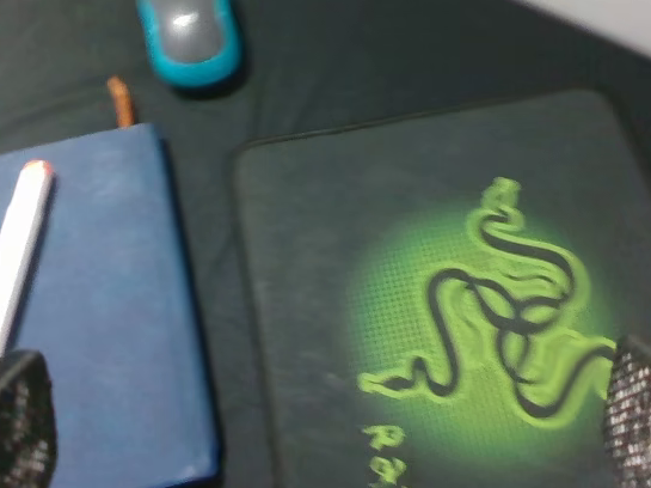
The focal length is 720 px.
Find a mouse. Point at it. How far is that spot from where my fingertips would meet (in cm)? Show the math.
Where the fingertips would meet: at (323, 391), depth ~ 12.0 cm
Mouse: at (190, 28), depth ~ 46.1 cm
Forward = object depth - fingertip depth = 46.1 - 12.0 = 34.1 cm
Right of the fingertips ~ -7.7 cm
Down from the fingertips ~ -14.5 cm
Total distance = sqrt(forward**2 + right**2 + down**2) = sqrt(34.1**2 + (-7.7)**2 + (-14.5)**2) = 37.8 cm
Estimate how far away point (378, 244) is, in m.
0.43
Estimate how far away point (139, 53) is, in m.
0.49
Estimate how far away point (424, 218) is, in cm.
43.5
